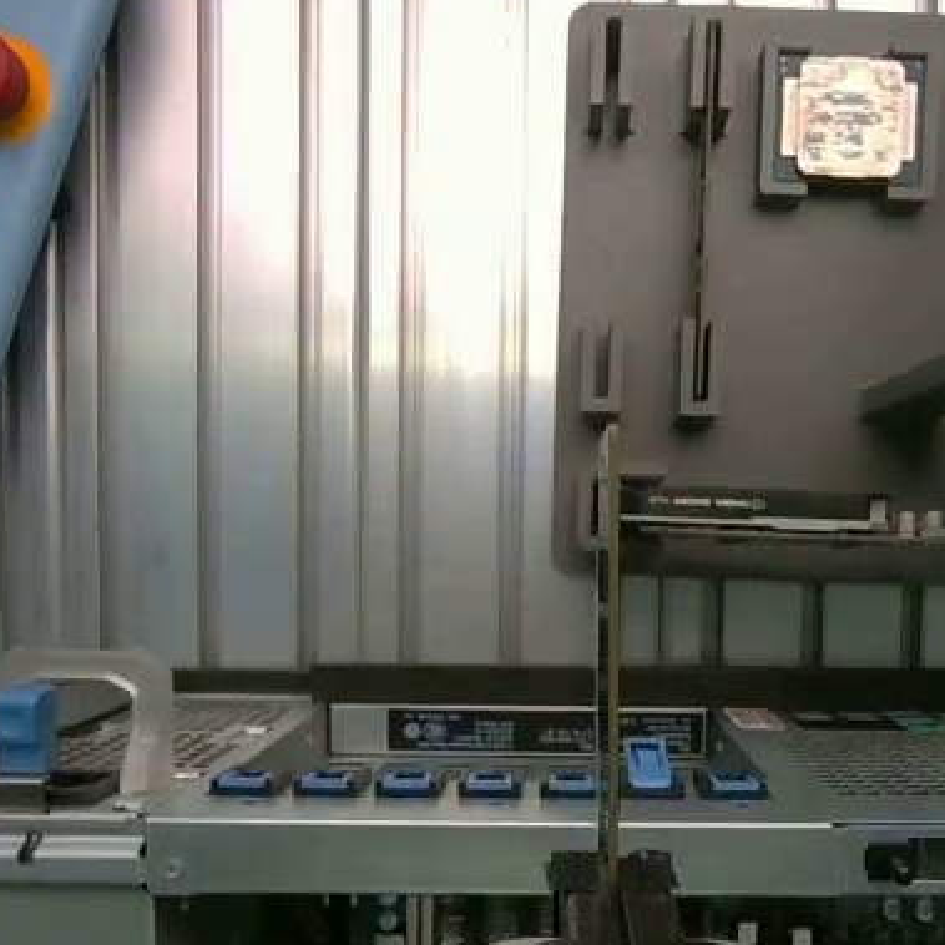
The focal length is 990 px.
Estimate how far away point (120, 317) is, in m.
0.38
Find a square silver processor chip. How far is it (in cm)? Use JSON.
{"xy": [853, 110], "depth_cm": 35.9}
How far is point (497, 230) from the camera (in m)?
0.38
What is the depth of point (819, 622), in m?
0.39
